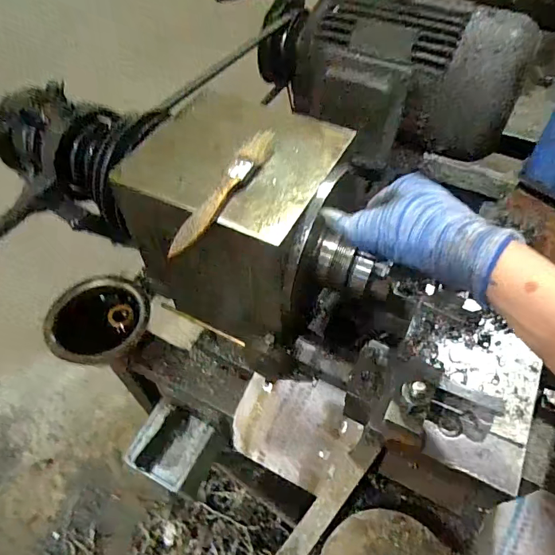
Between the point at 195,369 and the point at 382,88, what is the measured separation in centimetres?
43.9

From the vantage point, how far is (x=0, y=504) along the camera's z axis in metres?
1.16

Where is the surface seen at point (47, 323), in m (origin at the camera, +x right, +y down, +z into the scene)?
(-0.305, 0.061, 0.580)

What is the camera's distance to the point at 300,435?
533 millimetres

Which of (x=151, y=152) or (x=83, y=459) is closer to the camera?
(x=151, y=152)

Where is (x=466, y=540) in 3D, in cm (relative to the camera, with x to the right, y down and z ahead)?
(15.0, 20.8, 34.6)

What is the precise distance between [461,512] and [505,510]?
14.9 centimetres

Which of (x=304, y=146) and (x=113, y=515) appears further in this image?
(x=113, y=515)

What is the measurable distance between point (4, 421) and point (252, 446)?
1.18 metres

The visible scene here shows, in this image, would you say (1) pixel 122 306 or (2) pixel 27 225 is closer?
(1) pixel 122 306

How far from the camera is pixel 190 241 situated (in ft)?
1.07

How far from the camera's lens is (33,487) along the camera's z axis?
1.18m

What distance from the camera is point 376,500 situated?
365 mm

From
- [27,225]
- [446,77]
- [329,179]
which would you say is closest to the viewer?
[329,179]

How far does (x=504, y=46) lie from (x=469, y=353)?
396mm

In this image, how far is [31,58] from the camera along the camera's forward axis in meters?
0.81

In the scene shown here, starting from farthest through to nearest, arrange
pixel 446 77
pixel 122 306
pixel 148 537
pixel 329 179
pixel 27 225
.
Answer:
pixel 27 225 > pixel 148 537 > pixel 122 306 > pixel 446 77 > pixel 329 179

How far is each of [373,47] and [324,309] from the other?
0.34 m

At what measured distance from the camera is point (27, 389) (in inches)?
53.81

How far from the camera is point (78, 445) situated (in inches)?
49.21

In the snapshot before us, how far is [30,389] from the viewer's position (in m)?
1.35

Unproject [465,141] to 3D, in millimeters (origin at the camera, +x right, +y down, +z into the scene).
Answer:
(254, -184, 590)

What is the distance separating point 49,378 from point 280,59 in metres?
1.17
